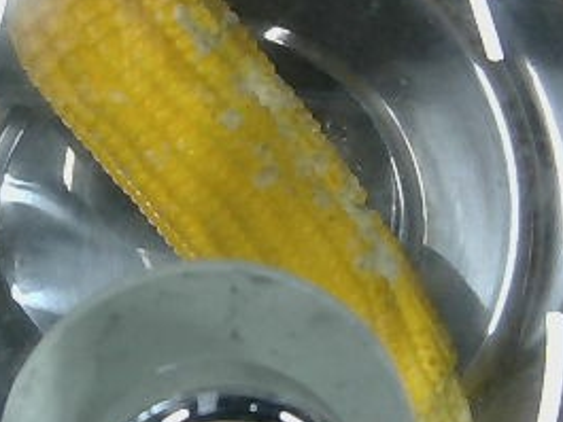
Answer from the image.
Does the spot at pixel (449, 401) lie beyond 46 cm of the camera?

no

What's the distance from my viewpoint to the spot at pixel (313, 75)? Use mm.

276 mm

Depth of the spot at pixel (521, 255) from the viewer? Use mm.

272 mm

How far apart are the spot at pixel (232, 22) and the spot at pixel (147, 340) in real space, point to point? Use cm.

10.7 cm

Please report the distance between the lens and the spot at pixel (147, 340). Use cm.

16.3 cm

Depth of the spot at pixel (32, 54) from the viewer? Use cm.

23.3 cm

